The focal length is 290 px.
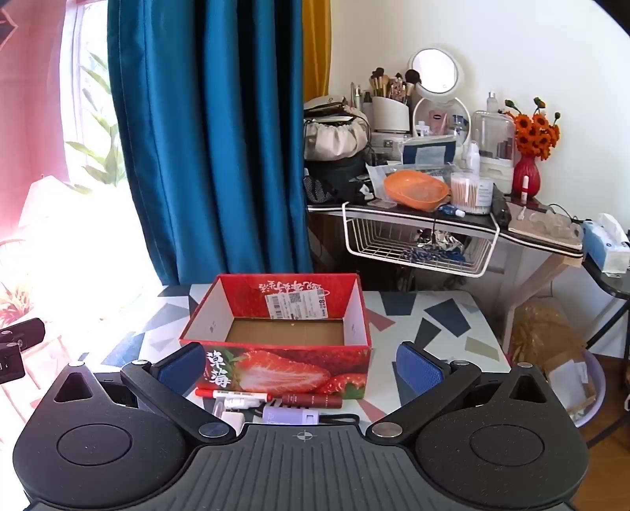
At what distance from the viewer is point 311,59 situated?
753mm

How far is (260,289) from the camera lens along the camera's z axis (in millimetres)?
630

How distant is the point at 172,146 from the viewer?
536mm

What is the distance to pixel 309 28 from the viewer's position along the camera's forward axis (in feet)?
2.25

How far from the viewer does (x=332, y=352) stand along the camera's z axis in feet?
1.36

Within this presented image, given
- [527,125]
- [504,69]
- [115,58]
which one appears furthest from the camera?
[504,69]

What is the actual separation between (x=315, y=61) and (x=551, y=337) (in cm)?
128.8

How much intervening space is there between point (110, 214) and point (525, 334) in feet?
5.20

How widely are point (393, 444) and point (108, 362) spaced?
2.277 ft

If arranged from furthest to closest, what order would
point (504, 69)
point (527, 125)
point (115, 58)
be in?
point (504, 69)
point (527, 125)
point (115, 58)

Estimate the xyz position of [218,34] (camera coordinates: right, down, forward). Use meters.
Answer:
(-0.165, -0.476, 0.418)

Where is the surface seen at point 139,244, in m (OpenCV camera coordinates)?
(-0.630, -0.119, 1.019)

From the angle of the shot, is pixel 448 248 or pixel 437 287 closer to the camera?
pixel 448 248

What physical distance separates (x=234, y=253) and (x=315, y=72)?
633mm

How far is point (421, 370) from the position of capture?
3.93 inches

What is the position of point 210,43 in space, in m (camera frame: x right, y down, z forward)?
(-0.184, -0.466, 0.431)

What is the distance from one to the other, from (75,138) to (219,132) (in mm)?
593

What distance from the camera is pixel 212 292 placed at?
58.3cm

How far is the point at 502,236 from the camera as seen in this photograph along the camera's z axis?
482 mm

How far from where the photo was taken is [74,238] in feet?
2.48

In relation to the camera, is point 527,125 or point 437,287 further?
point 437,287

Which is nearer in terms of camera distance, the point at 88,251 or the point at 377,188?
the point at 377,188

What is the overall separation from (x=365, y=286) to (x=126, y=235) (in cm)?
88.8
